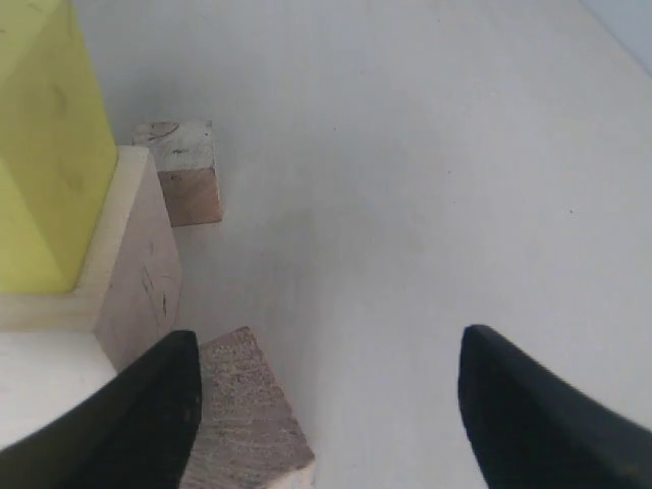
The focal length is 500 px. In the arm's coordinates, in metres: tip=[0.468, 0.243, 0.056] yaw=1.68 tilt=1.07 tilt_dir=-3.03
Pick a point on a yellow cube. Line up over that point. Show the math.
Yellow cube: at (57, 147)
Where the gripper would land: (321, 472)
Offset right in the image ~ -0.074 m
Offset up in the image ~ 0.050 m
Image right, in the arm's axes = (cos(yaw), sin(yaw)) = (cos(1.68), sin(1.68)) = (-0.109, 0.994)
Image up, in the arm's axes = (-sin(yaw), cos(yaw)) = (-0.994, -0.109)
Move = offset right * image right + offset up * image up = -0.074 * (-0.109, 0.994) + 0.050 * (-0.994, -0.109) = (-0.042, -0.079) m
Goal = tip + move = (0.468, 0.243) + (-0.042, -0.079) = (0.426, 0.164) m
Length of the move = sqrt((-0.042)**2 + (-0.079)**2) = 0.089 m
Lined up to begin with (within 0.02 m)? 0.089 >= 0.02, so no
